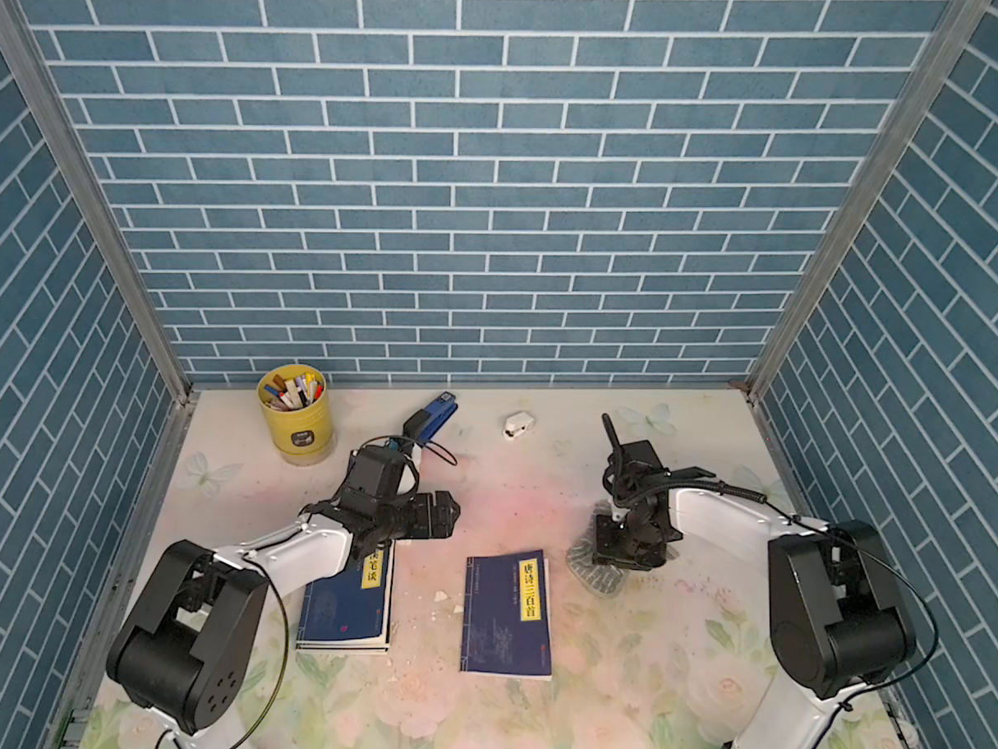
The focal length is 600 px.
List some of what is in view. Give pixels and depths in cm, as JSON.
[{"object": "small white stapler", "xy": [516, 424], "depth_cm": 113.5}, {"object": "yellow pen cup", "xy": [293, 398], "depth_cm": 105.0}]
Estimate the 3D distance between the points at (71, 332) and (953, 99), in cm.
127.3
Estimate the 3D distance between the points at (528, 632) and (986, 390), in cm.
66.1
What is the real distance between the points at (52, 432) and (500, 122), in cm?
78.2
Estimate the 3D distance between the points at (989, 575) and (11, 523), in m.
1.232
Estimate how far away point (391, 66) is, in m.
0.813
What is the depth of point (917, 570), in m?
0.851
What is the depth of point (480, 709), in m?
0.840
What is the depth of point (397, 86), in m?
0.835
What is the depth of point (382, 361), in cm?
122.4
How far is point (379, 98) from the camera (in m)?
0.843
